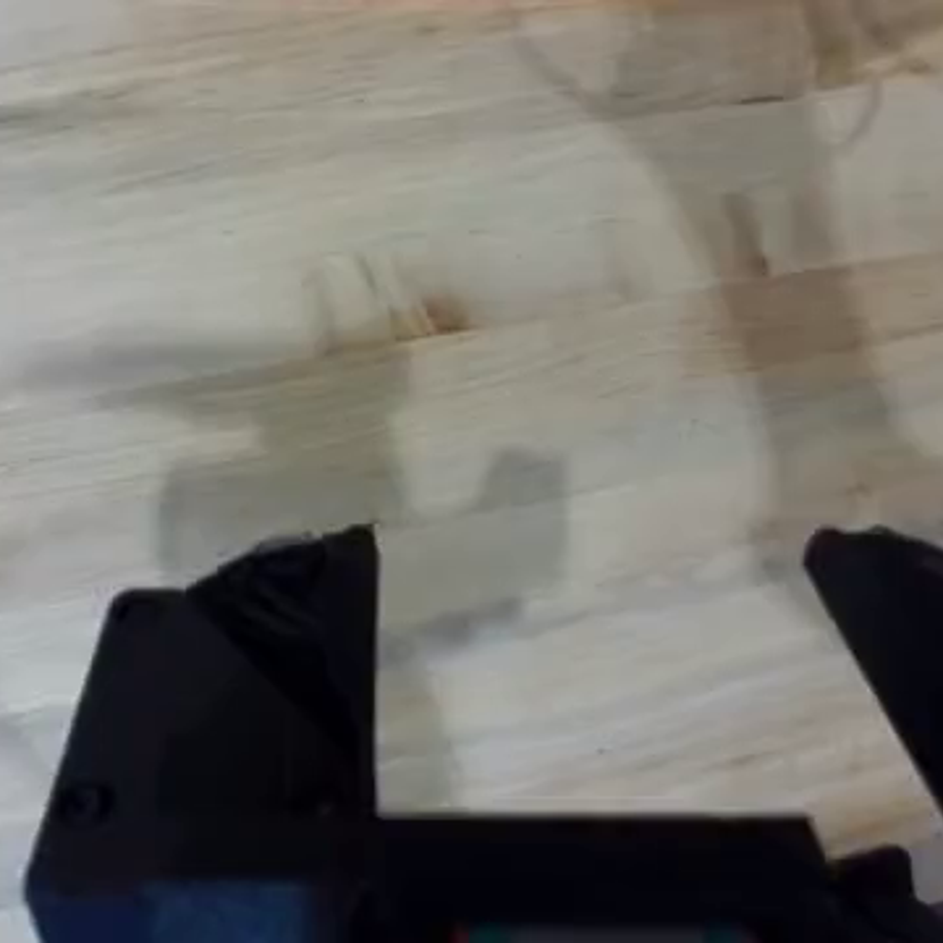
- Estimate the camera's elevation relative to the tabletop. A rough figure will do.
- 0.46 metres
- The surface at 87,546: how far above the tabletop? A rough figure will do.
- 0.00 metres
